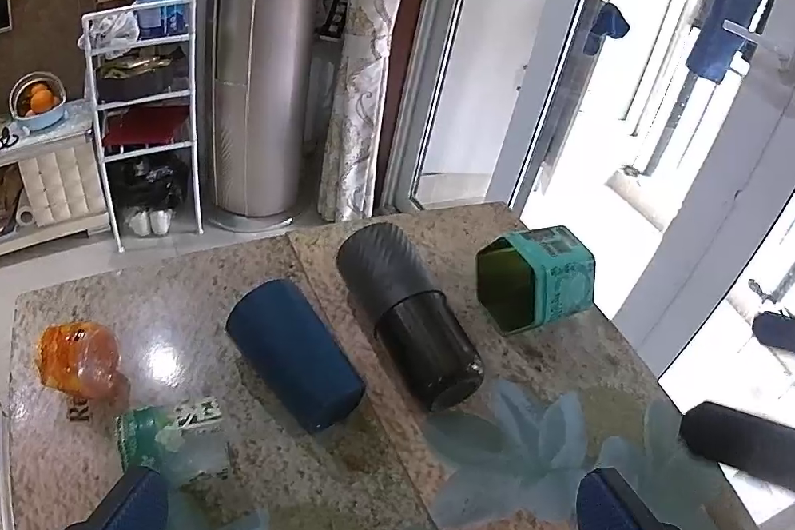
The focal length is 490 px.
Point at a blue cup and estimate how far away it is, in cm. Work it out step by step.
Pixel: (272, 324)
Endpoints: (262, 379), (329, 332)
Span in the image = sqrt((329 - 262)**2 + (379 - 332)**2) = 82 px
Actual span ~ 6.6 cm
Distance from the camera = focal length * actual span / span in the image = 490 * 6.6 / 82 = 39.4 cm
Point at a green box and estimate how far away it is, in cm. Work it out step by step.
Pixel: (534, 277)
Endpoints: (524, 231), (547, 322)
Span in the image = sqrt((547 - 524)**2 + (322 - 231)**2) = 94 px
Actual span ~ 9.2 cm
Distance from the camera = focal length * actual span / span in the image = 490 * 9.2 / 94 = 48.0 cm
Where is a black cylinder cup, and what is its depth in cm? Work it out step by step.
Pixel: (383, 270)
Endpoints: (357, 230), (462, 400)
Span in the image = sqrt((462 - 357)**2 + (400 - 230)**2) = 200 px
Actual span ~ 18.7 cm
Distance from the camera = focal length * actual span / span in the image = 490 * 18.7 / 200 = 45.8 cm
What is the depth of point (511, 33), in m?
1.515
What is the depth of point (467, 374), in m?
0.399
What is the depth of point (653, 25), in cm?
181.1
